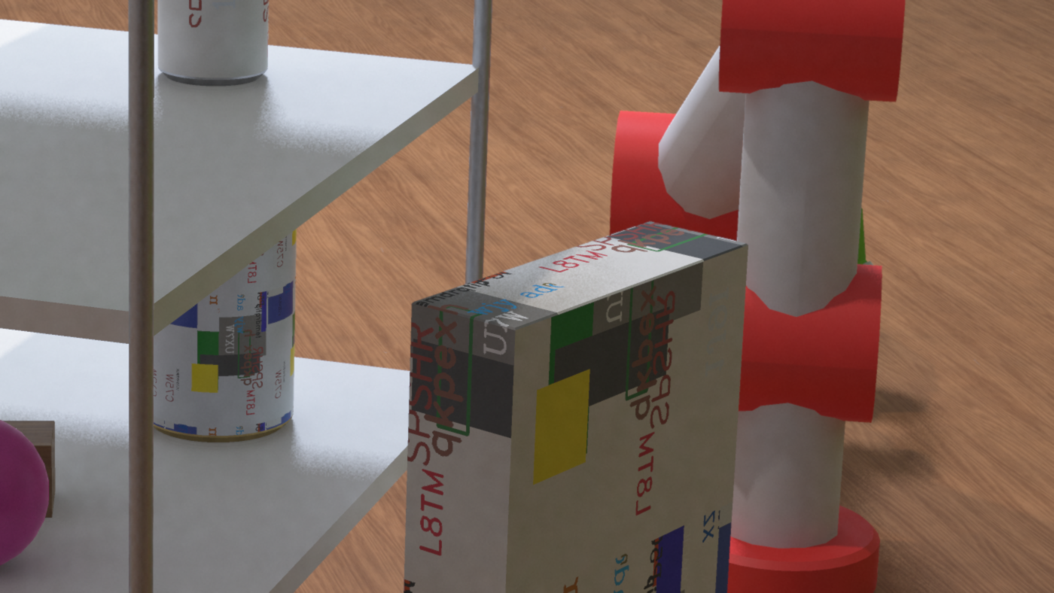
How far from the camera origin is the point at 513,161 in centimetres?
272.1

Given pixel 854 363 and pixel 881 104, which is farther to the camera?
pixel 881 104

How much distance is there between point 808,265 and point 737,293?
1.024 feet

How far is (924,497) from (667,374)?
2.033ft

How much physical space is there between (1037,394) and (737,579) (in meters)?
0.48

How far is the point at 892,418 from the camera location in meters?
2.08

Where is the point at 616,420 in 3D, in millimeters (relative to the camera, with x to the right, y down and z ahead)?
(39, 54, 1326)

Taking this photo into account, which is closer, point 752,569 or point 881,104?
point 752,569

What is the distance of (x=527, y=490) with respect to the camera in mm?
1281

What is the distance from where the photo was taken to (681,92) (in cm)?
300.8

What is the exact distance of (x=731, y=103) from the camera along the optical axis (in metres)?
1.72

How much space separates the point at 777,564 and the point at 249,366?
0.41 meters

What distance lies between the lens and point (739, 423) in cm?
174.0

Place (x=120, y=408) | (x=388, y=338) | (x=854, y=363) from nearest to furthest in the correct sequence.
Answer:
(x=120, y=408)
(x=854, y=363)
(x=388, y=338)

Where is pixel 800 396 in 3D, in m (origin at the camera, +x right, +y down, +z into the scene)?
(0.154, 0.056, 1.713)

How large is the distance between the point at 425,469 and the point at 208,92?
0.25m

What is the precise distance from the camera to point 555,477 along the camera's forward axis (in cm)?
129.7

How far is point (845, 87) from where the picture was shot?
1655 mm

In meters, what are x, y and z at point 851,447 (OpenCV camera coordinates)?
(0.216, 0.100, 2.022)

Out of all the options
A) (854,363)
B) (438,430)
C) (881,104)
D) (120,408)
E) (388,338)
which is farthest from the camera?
(881,104)

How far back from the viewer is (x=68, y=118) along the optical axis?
1.38 meters

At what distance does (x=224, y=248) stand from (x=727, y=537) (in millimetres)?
344

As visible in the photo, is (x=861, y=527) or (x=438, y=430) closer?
(x=438, y=430)
